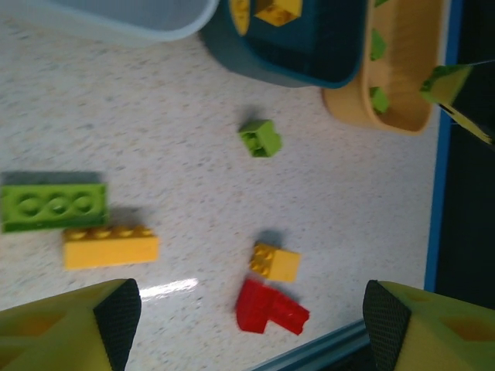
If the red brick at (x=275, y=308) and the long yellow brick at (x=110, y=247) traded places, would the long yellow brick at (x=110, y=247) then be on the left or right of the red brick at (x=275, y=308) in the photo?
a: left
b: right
b
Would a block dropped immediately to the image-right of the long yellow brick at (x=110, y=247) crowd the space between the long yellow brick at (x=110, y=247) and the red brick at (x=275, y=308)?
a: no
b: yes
b
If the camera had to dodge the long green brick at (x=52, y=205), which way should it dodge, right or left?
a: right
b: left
a
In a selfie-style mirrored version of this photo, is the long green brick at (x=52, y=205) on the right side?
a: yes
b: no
a
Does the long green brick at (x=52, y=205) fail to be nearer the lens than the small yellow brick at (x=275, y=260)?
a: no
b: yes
a
